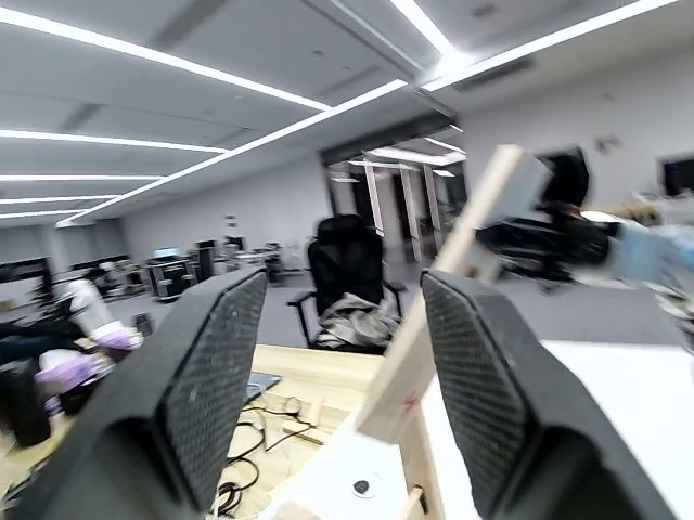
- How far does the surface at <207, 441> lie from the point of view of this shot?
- 64 mm
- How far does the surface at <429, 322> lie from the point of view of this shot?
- 93 mm
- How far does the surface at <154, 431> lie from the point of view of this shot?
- 51 mm
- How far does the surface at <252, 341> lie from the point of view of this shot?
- 87 mm
